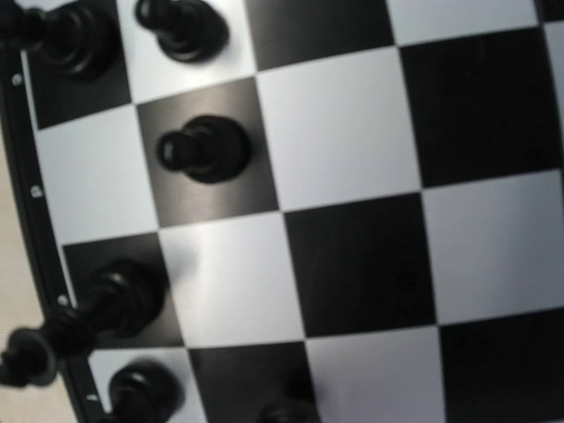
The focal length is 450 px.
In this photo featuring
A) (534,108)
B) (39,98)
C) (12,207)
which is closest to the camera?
(534,108)

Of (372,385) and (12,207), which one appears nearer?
(372,385)

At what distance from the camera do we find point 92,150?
0.361 feet

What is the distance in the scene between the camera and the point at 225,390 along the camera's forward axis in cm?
11.3

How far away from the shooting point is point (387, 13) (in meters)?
0.091

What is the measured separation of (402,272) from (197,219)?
0.162 ft

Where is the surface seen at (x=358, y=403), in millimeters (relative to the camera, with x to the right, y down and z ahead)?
(20, 48, 106)

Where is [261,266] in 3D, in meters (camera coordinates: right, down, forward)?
(-0.004, 0.013, 0.105)

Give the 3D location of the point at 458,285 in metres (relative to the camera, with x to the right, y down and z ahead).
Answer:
(0.041, 0.017, 0.097)

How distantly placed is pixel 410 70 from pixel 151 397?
10.2 cm

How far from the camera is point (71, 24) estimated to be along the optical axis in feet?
0.310

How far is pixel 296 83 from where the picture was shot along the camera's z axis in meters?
0.097

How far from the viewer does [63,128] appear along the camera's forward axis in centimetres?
11.1

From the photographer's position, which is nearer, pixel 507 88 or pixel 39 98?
pixel 507 88

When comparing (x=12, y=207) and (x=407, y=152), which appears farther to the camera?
(x=12, y=207)

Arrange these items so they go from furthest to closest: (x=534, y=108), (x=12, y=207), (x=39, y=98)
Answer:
(x=12, y=207) → (x=39, y=98) → (x=534, y=108)

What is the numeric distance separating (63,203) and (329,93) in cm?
7.5

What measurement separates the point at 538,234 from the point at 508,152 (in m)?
0.020

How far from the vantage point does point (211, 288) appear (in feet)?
0.357

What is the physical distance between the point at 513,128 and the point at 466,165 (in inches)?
0.51

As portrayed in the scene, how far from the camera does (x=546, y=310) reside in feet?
0.307

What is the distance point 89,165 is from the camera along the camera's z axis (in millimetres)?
111
